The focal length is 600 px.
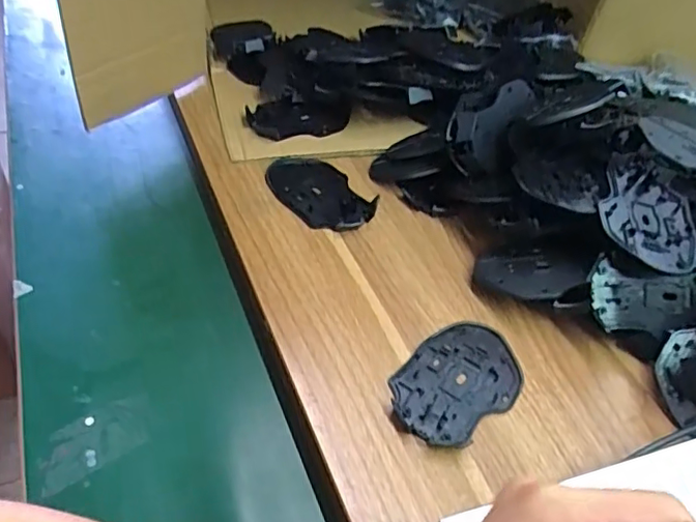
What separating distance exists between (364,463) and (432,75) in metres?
0.421

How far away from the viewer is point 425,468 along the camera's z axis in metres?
0.391

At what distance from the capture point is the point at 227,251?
1.700 ft

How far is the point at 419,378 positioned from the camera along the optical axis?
43.4cm

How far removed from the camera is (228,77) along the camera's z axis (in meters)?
0.692

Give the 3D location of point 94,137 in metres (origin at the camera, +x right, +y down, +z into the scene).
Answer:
(-0.280, -0.137, 0.652)

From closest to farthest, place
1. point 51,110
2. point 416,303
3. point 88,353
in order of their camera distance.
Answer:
point 88,353 < point 416,303 < point 51,110

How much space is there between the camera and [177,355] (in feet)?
1.483

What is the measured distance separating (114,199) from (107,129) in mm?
122

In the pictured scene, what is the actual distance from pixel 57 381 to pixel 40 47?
0.543 m

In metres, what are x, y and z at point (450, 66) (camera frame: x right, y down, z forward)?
(0.108, -0.206, 0.644)

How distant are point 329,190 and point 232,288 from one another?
13.7 centimetres

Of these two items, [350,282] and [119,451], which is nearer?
[119,451]

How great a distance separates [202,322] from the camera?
0.475m

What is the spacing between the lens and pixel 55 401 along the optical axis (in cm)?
41.6

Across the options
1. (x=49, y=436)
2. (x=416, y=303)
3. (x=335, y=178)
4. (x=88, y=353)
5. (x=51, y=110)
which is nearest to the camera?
(x=49, y=436)

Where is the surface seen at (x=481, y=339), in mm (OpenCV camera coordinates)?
(102, 60, 469)

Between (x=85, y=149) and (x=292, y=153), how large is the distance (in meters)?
0.229

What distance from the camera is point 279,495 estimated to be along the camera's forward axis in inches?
15.30

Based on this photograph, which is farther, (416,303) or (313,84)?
(313,84)

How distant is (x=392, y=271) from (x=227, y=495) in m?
0.224

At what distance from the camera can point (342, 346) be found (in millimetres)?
450

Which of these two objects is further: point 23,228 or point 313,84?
point 313,84
